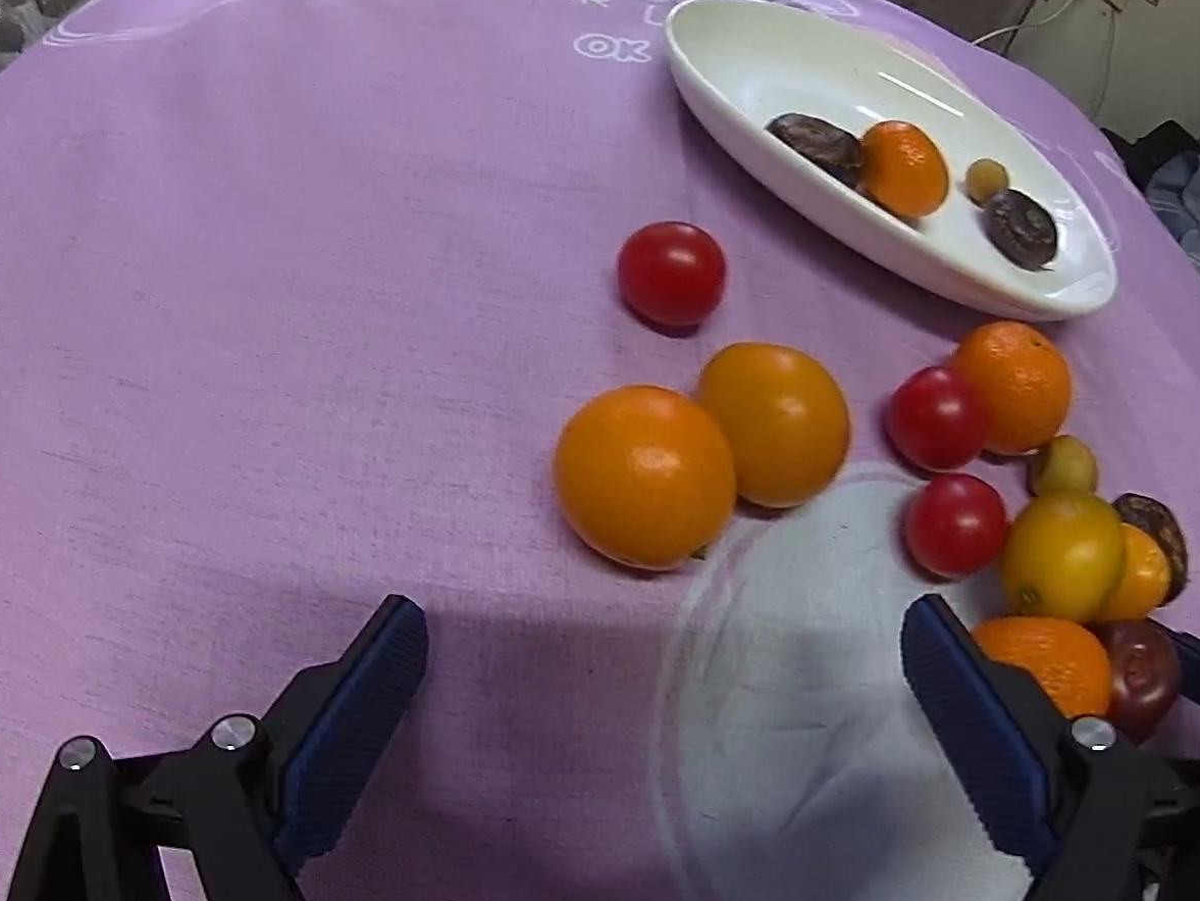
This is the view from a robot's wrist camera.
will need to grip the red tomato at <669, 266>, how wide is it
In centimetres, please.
Around 3.0 centimetres
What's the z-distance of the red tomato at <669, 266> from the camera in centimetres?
Around 16.5 centimetres
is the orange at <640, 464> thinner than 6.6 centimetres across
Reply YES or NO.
YES
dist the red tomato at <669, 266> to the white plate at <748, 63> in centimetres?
Around 20.5 centimetres
